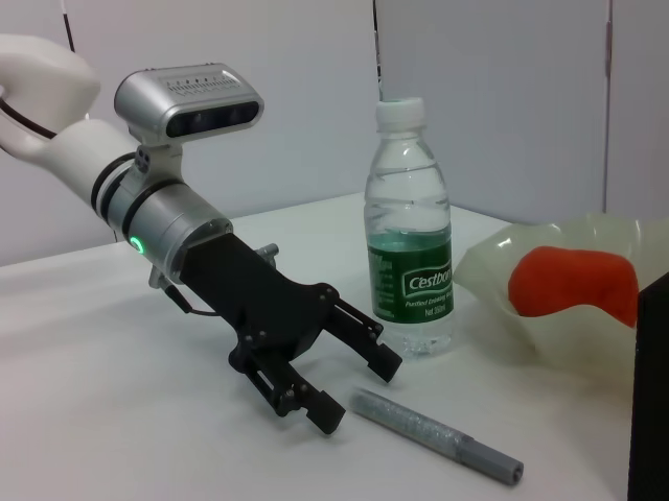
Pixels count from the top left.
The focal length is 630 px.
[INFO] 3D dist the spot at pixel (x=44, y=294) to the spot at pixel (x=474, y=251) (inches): 18
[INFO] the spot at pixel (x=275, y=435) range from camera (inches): 15
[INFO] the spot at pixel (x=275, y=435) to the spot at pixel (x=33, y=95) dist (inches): 12
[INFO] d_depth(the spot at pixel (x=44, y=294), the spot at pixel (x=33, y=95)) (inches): 8
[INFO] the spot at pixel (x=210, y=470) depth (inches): 14
